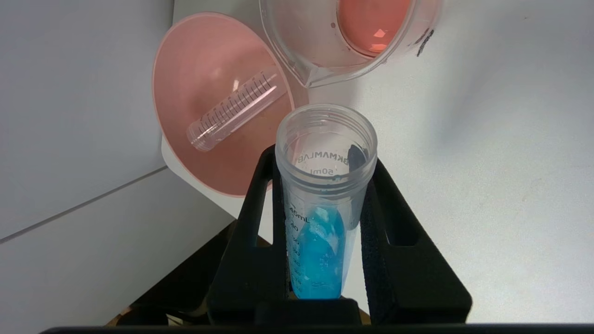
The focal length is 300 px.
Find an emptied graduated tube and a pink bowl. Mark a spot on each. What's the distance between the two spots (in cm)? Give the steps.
Emptied graduated tube: pixel (262, 89), depth ≈ 25.5 cm
Pink bowl: pixel (213, 52), depth ≈ 27.0 cm
Difference in the image plane ≈ 5.9 cm
Depth difference = 27.0 - 25.5 = 1.5 cm
Straight-line distance = sqrt(difference in the image plane^2 + depth difference^2) = sqrt(5.9^2 + 1.5^2) = 6.1 cm
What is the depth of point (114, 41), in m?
0.284
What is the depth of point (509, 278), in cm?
25.5
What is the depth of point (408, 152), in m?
0.258
